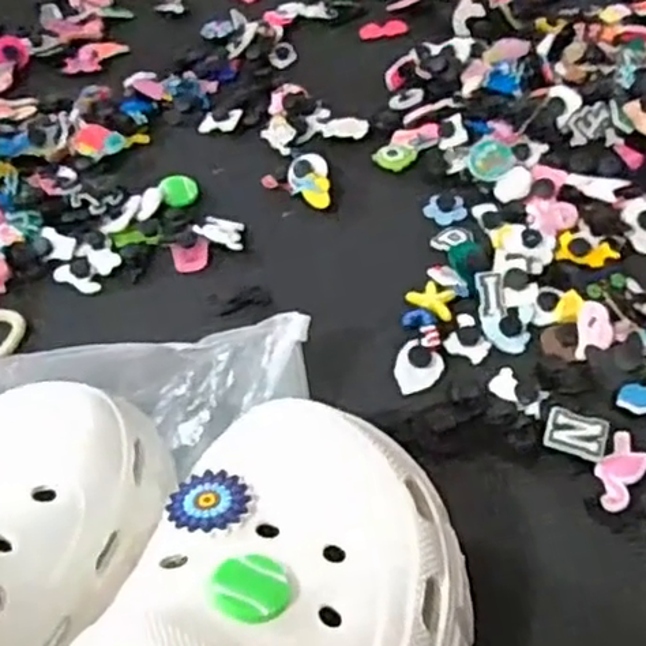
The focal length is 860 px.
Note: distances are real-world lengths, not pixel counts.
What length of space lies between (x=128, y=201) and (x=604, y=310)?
27.7cm

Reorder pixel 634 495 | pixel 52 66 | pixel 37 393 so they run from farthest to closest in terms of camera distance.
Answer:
pixel 52 66
pixel 634 495
pixel 37 393

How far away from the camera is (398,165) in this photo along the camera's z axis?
52.4 centimetres

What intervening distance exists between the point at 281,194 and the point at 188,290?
0.090 meters

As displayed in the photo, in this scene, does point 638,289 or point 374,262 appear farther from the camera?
point 374,262

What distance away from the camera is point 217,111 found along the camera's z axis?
1.898 ft

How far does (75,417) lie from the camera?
0.320 metres

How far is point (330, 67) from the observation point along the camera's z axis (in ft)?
2.015

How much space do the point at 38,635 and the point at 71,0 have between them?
0.546 m

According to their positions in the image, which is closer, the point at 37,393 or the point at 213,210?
the point at 37,393

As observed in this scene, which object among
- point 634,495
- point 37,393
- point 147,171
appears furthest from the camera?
point 147,171

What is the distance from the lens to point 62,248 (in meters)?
0.490

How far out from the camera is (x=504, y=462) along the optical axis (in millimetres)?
387

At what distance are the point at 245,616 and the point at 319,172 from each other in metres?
0.319

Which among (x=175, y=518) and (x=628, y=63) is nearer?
(x=175, y=518)

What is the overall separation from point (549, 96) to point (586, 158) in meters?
0.054

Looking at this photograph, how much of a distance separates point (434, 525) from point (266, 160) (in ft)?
1.019

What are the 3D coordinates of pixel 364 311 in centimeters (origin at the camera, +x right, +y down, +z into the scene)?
(2.2, -0.6, 46.4)

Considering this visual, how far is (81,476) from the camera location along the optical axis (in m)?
0.308

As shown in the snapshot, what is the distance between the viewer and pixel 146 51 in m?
0.631

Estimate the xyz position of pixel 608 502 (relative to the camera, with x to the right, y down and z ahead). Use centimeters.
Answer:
(12.1, 7.6, 36.6)

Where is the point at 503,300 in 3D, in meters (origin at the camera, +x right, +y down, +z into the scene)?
(0.094, -0.012, 0.444)

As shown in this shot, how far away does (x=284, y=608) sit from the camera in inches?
10.04
